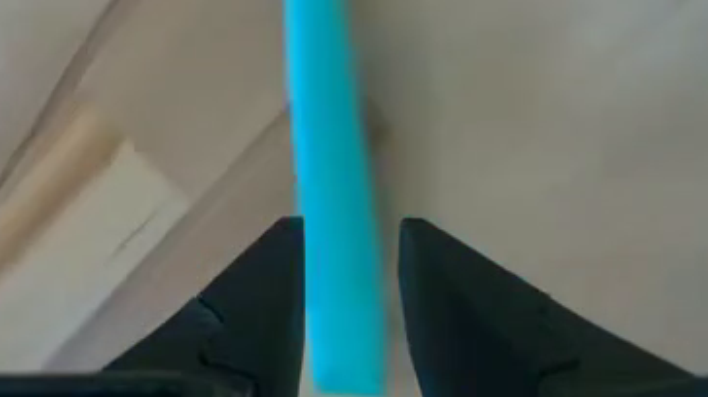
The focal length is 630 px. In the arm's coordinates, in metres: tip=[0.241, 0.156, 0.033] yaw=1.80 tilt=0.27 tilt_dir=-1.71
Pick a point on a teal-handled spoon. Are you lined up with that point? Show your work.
Teal-handled spoon: at (325, 148)
Going straight down, the gripper lands at: (377, 188)
Error right in the image ≈ -0.011 m
Error up in the image ≈ 0.010 m
Image right, in the arm's axes = (cos(yaw), sin(yaw)) = (cos(1.80), sin(1.80)) = (-0.227, 0.974)
Image up, in the arm's axes = (-sin(yaw), cos(yaw)) = (-0.974, -0.227)
Move = error right × image right + error up × image up = -0.011 × (-0.227, 0.974) + 0.010 × (-0.974, -0.227) = (-0.007, -0.013) m
Goal = tip + move = (0.241, 0.156) + (-0.007, -0.013) = (0.234, 0.143) m
Distance to move = √((-0.007)² + (-0.013)²) = 0.015 m
Lined up (within 0.02 m)? 0.015 < 0.02, so yes
